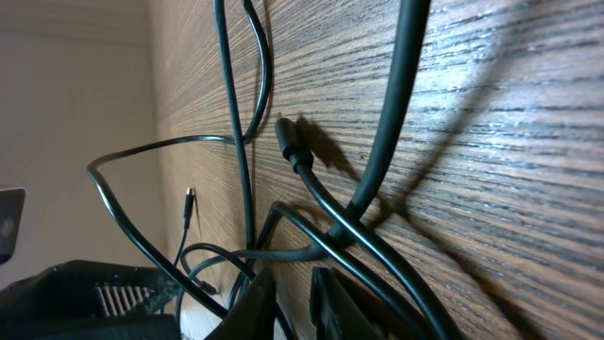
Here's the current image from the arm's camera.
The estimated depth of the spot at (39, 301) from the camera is 18 centimetres.
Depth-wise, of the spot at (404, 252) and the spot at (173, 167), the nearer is the spot at (404, 252).
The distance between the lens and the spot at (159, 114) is 53 centimetres.
